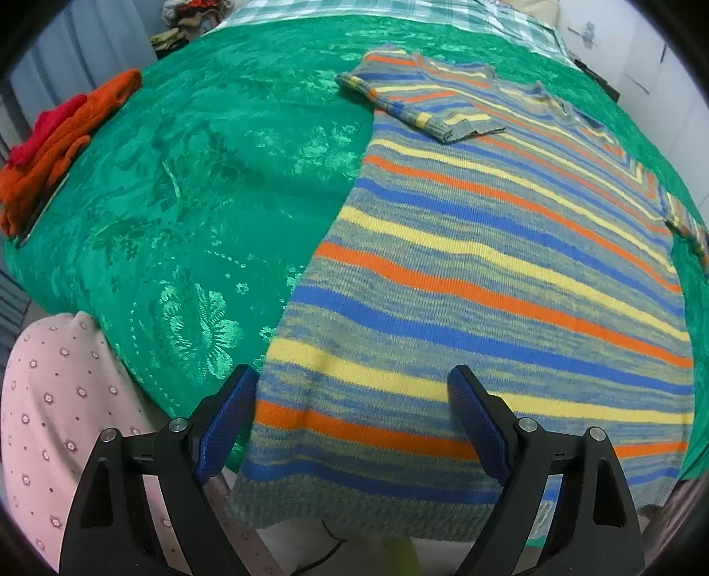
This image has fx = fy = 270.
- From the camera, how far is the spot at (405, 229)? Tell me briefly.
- Around 5.9 inches.
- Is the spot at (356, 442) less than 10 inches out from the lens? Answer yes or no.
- Yes.
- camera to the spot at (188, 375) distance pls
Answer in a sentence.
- The spot at (188, 375) sits about 4.7 inches away.
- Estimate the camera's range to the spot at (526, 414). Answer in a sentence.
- It's roughly 4.2 inches from the lens.
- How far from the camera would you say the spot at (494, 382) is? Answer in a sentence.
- I'd say 4.5 inches.
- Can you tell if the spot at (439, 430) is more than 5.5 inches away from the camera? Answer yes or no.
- No.
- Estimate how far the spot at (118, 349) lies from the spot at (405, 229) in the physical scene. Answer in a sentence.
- The distance is about 7.4 inches.
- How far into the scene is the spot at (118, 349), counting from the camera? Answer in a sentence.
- It's roughly 4.7 inches from the lens.
